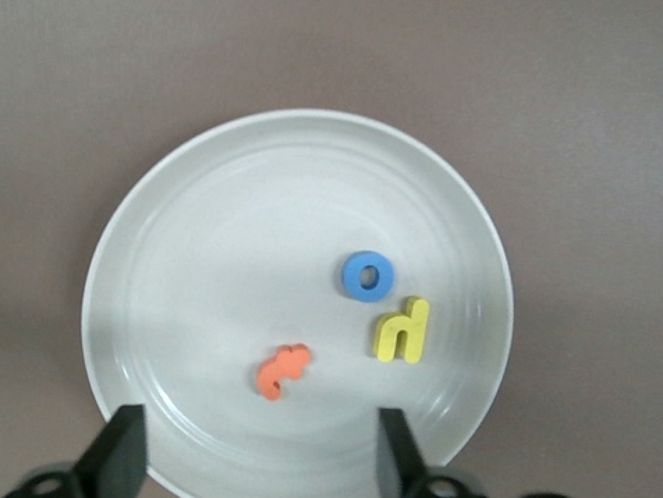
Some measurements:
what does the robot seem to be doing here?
it looks like it's about to pick up or has just put down one of the small colorful pieces on the plate.

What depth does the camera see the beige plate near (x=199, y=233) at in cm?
25.1

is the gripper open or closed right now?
it's open

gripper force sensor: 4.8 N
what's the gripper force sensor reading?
4.8 N

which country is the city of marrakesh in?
morocco

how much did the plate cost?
i can't tell the plate's price from a photo.

